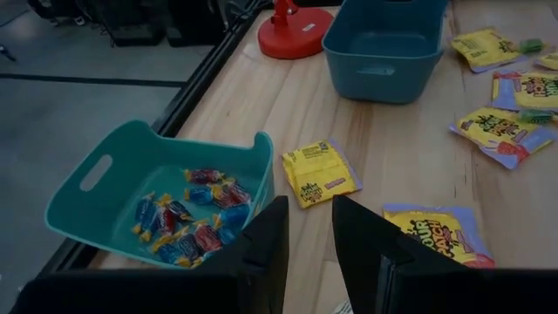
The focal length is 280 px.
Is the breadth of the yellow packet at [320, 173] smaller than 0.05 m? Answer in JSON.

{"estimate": false}

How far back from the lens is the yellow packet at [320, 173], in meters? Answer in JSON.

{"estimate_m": 0.319}

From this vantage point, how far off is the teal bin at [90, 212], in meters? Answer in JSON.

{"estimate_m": 0.295}

